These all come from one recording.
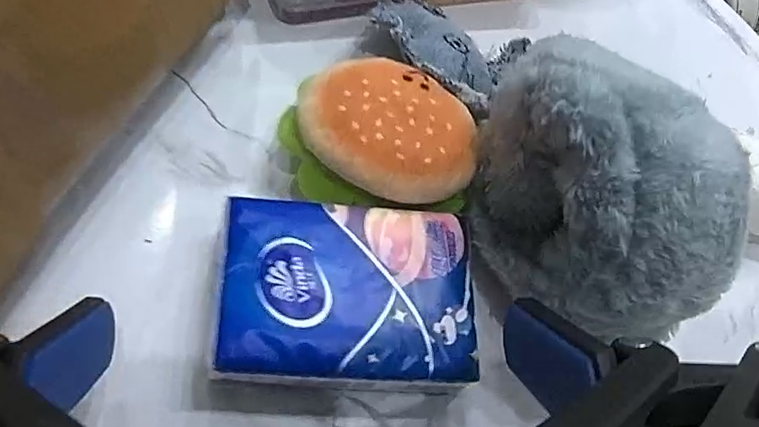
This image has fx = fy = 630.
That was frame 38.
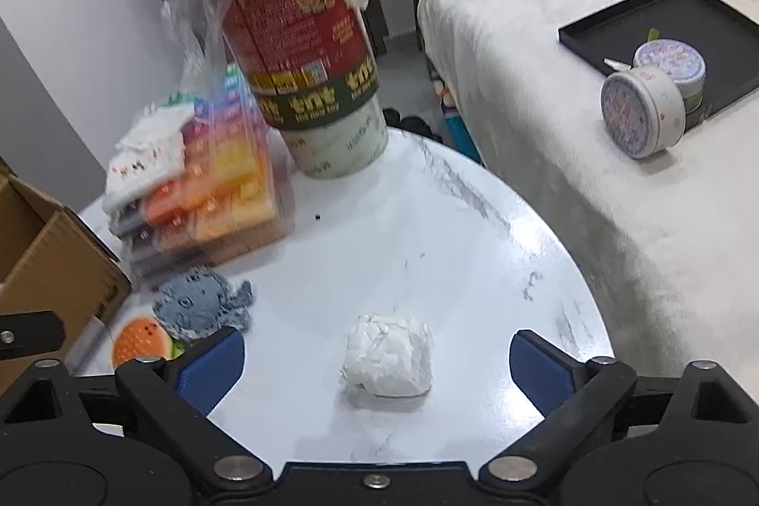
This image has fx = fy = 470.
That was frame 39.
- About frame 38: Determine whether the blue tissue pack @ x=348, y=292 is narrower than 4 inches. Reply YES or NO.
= YES.
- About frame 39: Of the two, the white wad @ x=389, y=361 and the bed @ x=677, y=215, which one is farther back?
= bed
